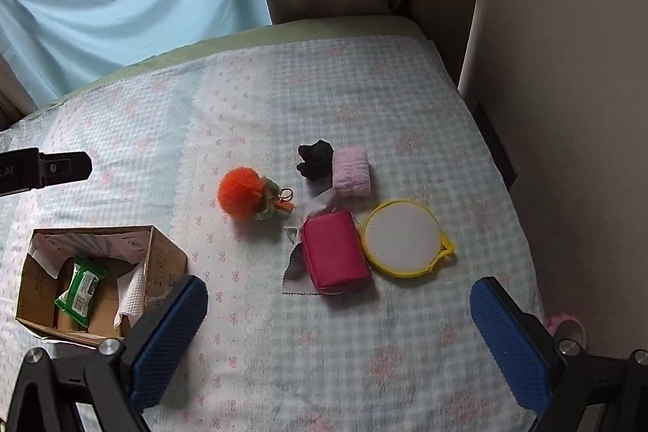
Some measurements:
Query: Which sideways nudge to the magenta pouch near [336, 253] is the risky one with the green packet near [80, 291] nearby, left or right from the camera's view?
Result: left
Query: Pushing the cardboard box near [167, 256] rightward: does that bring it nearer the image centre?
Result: yes
